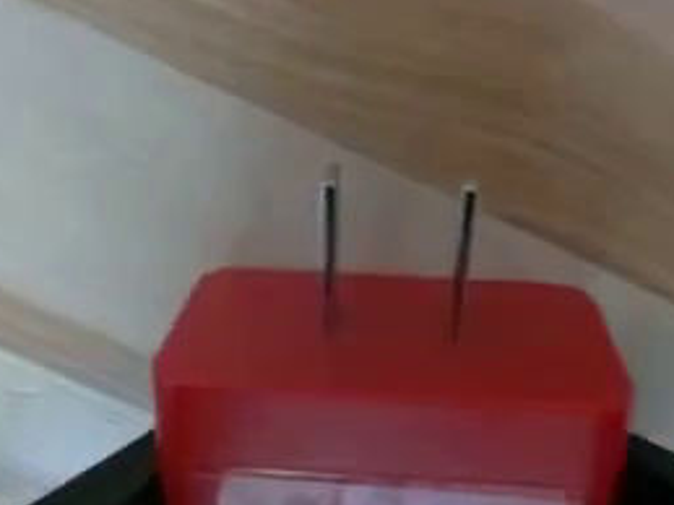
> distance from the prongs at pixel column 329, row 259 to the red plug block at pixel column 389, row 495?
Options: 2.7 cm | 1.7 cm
2.7 cm
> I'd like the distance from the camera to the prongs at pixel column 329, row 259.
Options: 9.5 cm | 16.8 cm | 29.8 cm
9.5 cm
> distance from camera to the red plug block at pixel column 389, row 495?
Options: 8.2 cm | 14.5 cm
8.2 cm
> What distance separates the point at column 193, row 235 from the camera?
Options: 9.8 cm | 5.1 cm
9.8 cm
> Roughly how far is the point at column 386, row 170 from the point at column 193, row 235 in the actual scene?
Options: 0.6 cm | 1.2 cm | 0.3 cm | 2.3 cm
2.3 cm
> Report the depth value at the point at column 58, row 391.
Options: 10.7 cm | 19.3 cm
10.7 cm
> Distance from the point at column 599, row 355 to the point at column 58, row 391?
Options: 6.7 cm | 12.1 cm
6.7 cm
